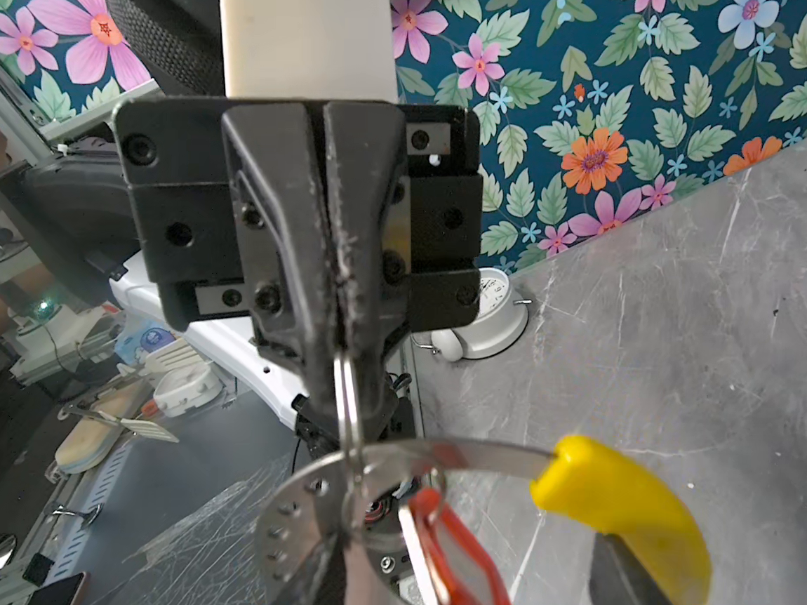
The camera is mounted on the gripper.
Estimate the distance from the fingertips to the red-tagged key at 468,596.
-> 19 mm.
